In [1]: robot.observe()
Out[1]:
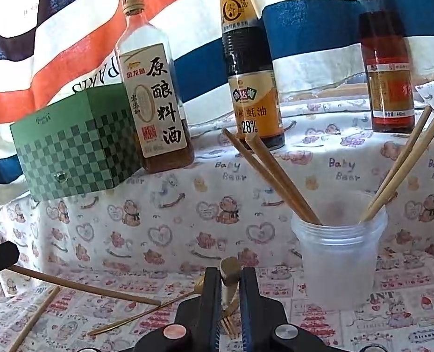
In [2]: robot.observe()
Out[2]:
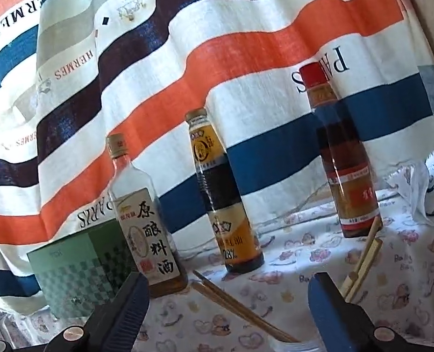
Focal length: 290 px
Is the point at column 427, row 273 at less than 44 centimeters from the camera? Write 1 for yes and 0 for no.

1

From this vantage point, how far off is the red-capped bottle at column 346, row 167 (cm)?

36.1 centimeters

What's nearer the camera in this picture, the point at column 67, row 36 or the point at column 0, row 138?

The point at column 67, row 36

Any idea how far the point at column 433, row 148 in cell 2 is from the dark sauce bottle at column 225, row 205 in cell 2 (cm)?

32.2 centimeters

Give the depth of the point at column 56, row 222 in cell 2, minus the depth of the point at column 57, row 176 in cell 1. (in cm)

13.3 centimeters

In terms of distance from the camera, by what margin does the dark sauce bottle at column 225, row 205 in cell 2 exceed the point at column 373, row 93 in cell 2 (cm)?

7.8 centimeters

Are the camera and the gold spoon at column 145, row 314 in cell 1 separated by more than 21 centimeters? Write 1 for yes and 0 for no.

1

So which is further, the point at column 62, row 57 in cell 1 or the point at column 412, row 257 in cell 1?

The point at column 62, row 57 in cell 1

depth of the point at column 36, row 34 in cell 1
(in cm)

36.0 centimeters

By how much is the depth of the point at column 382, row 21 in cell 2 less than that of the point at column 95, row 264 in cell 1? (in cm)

10.8 centimeters

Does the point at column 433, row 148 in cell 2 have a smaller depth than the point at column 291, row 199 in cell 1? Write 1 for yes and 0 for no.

0

